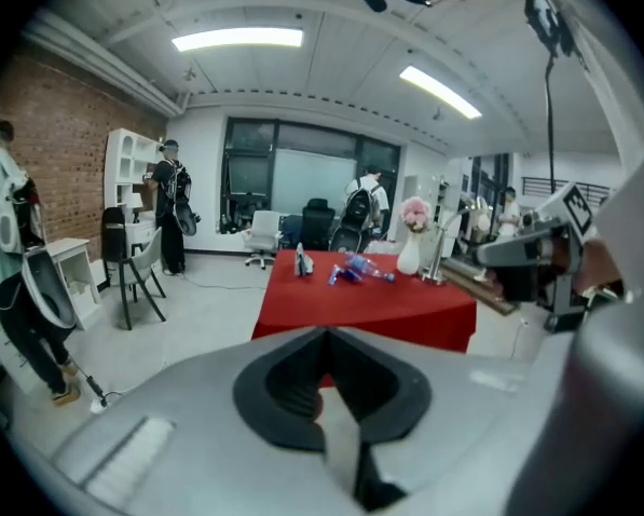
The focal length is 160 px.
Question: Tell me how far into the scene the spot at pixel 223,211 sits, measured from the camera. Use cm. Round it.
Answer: 278 centimetres

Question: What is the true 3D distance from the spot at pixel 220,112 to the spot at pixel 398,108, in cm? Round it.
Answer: 310 centimetres

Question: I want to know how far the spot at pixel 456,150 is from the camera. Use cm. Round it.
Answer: 261 centimetres

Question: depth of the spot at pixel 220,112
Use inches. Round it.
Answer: 75 inches

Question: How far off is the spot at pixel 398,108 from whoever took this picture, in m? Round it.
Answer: 1.98 metres

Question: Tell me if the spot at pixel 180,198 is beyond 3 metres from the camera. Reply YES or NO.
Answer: NO

